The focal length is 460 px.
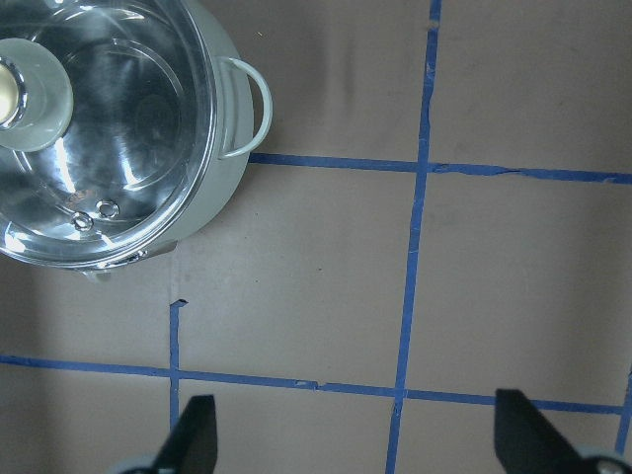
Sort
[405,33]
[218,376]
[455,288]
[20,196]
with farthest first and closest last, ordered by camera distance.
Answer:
[218,376] > [455,288] > [405,33] > [20,196]

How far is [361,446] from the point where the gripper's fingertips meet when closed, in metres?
0.38

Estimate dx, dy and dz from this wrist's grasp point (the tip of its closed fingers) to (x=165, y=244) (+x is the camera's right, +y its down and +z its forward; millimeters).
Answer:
(-136, -52, 206)

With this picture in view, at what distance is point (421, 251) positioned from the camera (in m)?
0.46

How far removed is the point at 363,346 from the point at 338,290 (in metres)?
0.07

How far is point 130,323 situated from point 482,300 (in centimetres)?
37.0

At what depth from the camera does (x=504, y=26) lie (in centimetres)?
41.5

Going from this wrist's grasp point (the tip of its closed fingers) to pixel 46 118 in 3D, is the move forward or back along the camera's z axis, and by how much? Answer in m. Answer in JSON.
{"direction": "forward", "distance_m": 0.127}

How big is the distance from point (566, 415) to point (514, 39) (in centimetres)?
38.1

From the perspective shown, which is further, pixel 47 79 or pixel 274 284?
pixel 274 284

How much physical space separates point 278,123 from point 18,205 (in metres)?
0.23

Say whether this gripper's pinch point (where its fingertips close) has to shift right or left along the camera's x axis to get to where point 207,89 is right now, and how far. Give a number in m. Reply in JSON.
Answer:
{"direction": "left", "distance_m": 0.090}

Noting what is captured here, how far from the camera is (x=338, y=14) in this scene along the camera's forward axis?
0.42 m

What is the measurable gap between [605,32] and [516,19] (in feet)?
0.26

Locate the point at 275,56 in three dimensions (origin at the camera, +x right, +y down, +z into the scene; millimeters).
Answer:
(-45, -169, 434)

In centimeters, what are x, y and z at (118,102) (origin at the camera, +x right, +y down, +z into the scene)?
(-18.6, -12.1, 41.6)

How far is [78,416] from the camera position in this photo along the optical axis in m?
0.52

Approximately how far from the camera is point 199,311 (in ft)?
1.59

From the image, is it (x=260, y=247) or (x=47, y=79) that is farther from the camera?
(x=260, y=247)

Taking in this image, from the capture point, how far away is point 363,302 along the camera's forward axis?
0.47 m

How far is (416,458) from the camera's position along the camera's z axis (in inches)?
19.49

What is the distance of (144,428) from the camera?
512 mm

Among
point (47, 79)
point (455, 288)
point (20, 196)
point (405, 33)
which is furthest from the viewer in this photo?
point (455, 288)

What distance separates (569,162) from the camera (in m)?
0.43

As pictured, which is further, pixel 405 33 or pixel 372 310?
pixel 372 310

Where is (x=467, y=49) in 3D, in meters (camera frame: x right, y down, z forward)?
(0.134, -0.170, 0.421)

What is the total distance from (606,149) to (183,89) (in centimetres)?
39.4
